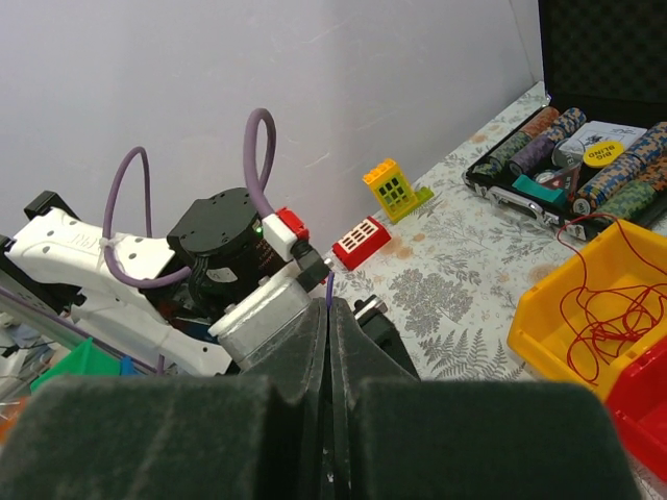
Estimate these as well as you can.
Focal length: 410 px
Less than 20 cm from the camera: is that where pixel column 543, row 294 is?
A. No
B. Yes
A. No
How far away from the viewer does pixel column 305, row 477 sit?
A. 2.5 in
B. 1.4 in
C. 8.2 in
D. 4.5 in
A. 2.5 in
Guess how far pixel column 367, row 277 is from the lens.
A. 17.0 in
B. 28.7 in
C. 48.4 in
B. 28.7 in
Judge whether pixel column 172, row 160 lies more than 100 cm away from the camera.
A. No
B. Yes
A. No
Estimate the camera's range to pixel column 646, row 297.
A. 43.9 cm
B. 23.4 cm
A. 43.9 cm
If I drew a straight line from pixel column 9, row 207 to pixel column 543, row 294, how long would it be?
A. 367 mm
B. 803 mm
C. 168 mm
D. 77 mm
B. 803 mm
